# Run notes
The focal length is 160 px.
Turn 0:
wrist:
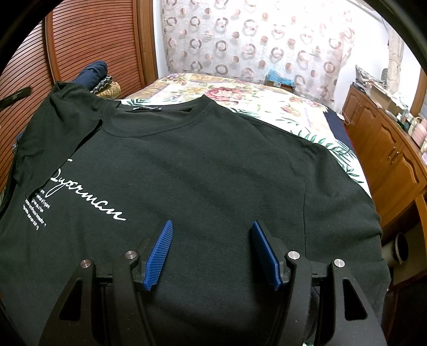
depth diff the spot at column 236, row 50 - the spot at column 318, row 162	123 centimeters.
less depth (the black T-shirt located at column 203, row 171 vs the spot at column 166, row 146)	The black T-shirt located at column 203, row 171.
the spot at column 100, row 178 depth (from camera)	15 centimeters.
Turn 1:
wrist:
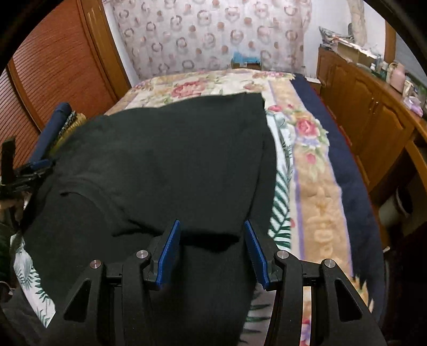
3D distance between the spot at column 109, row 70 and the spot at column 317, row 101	162 centimeters.
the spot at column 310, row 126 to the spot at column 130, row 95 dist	136 centimeters.
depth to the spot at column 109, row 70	96 centimeters.
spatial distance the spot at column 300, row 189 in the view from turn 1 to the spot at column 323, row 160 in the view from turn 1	21 centimeters.
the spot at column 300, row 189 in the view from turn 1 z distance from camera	49 centimeters.
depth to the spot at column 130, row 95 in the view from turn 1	115 centimeters.
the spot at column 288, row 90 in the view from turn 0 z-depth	135 centimeters.
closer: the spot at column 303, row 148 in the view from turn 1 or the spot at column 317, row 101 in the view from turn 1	The spot at column 303, row 148 in the view from turn 1.
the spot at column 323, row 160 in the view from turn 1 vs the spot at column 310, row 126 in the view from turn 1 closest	The spot at column 323, row 160 in the view from turn 1.
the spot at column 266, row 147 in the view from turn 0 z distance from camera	17 centimeters.
